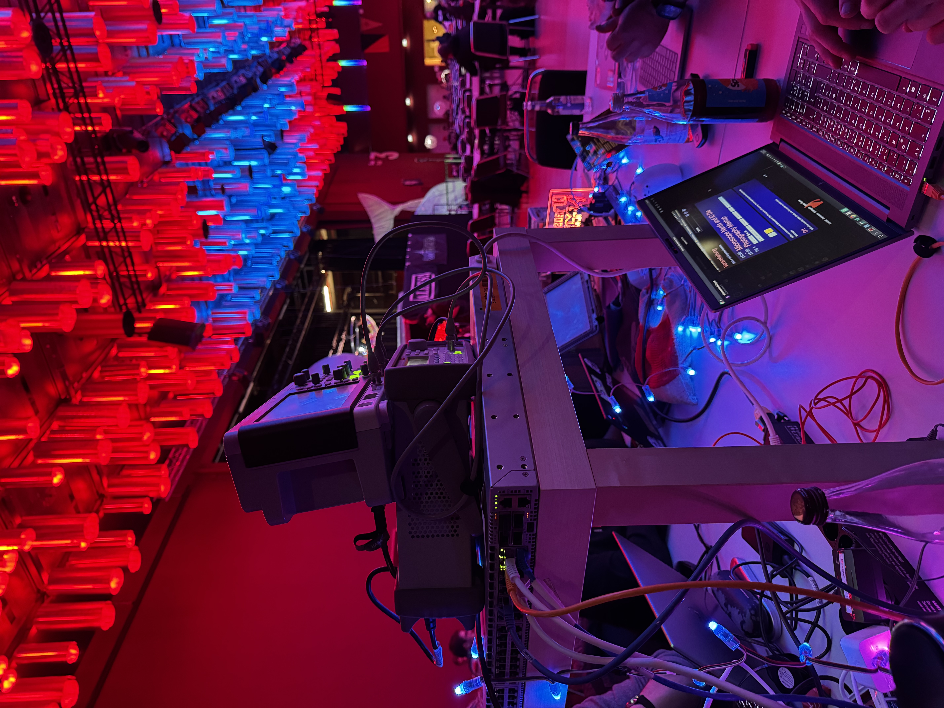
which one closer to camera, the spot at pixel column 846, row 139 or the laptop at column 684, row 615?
the spot at pixel column 846, row 139
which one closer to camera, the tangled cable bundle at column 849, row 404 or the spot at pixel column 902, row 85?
the spot at pixel column 902, row 85
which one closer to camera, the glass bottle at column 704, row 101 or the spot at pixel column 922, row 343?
the spot at pixel column 922, row 343
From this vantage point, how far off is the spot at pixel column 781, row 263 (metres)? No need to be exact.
0.82 metres
